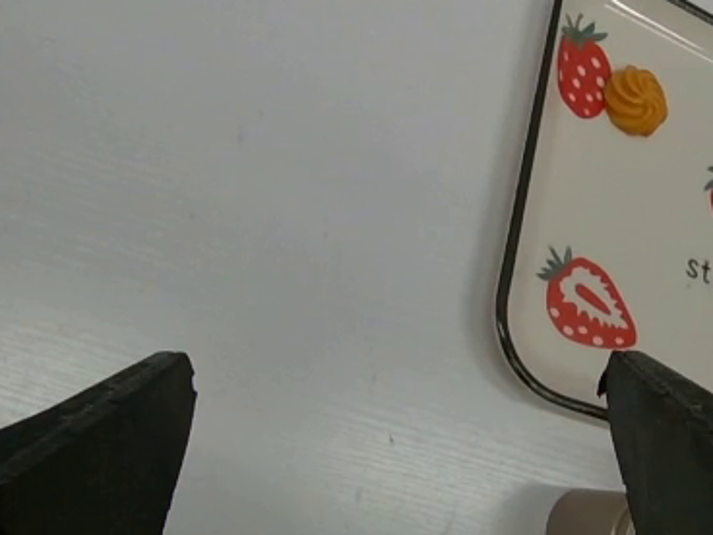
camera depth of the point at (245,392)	33.1 centimetres
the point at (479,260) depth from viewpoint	38.0 centimetres
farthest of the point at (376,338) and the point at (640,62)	The point at (640,62)
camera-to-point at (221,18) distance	36.7 centimetres
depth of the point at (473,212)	38.5 centimetres
